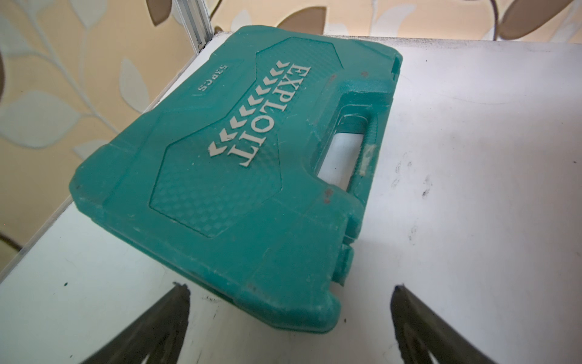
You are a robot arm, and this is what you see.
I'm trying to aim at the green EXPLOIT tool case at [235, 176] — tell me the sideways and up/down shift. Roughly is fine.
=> 3 centimetres left; 3 centimetres up
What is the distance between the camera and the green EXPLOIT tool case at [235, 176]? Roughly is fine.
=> 13 centimetres
